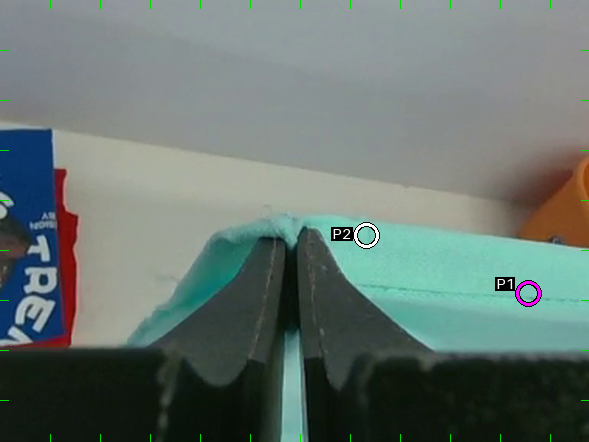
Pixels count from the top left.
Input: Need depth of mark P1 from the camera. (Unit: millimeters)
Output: I'd estimate 185 mm.
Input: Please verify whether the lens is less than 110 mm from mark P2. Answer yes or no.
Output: no
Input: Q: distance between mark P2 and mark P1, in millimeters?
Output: Looks like 58 mm.
